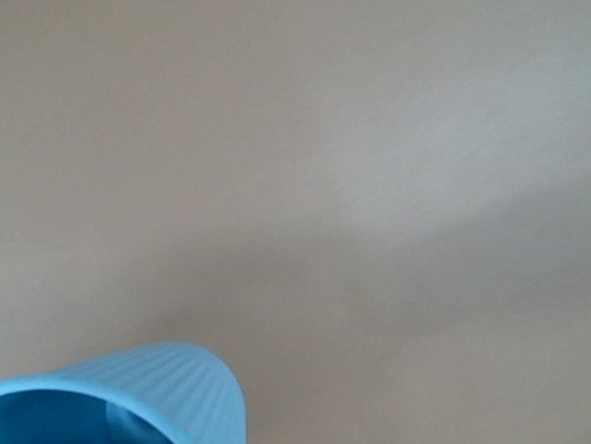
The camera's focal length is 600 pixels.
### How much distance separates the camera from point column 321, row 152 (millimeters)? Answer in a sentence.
Its depth is about 387 mm.

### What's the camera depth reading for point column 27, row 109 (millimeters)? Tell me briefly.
Looks like 400 mm.

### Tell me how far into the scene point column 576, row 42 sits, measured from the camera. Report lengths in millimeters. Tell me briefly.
Roughly 375 mm from the viewpoint.

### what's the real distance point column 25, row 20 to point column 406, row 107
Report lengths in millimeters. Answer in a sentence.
I get 254 mm.

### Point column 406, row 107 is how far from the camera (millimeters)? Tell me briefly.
Maybe 383 mm.

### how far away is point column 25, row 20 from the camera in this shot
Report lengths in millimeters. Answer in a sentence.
I'd say 399 mm.

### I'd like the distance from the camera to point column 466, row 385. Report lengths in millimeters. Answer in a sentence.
It's 383 mm away.

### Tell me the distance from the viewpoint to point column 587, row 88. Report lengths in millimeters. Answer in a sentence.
It's about 376 mm away.

